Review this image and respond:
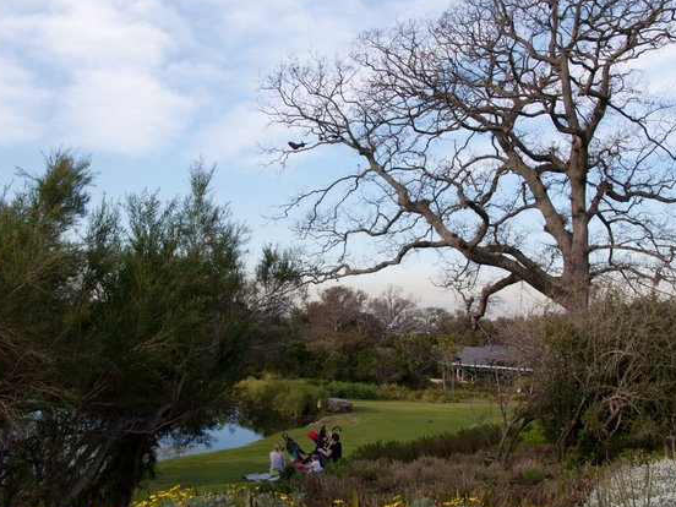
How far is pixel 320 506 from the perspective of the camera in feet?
27.7

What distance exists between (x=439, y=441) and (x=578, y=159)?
24.9ft

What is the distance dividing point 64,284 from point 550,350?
8.03m

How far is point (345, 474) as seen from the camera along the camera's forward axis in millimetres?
11843

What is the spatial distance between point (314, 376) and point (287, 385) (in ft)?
31.2

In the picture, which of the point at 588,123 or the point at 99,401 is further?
the point at 588,123

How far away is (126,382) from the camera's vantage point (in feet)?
35.8

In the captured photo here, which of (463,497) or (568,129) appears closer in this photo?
(463,497)

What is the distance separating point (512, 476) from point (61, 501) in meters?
6.59

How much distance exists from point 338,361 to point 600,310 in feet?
100

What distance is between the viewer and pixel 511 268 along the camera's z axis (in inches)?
709

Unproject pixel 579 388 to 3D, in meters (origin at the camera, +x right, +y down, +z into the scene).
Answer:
(4.20, 2.35, 12.81)

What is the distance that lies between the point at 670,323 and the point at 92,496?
9976 millimetres

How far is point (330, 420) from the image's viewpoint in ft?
88.6

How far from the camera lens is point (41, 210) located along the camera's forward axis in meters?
11.3

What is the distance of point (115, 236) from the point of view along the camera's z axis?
11965 millimetres

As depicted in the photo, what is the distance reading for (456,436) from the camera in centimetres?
1678

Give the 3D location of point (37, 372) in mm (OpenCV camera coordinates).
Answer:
(-3562, 1410, 9074)

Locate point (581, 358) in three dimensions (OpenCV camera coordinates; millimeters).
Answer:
(4253, 1827, 12871)

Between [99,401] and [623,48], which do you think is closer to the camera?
[99,401]

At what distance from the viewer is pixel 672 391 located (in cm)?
1234

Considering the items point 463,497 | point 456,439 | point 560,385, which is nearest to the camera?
point 463,497

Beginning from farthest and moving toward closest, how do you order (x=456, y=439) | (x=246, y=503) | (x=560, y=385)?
1. (x=456, y=439)
2. (x=560, y=385)
3. (x=246, y=503)
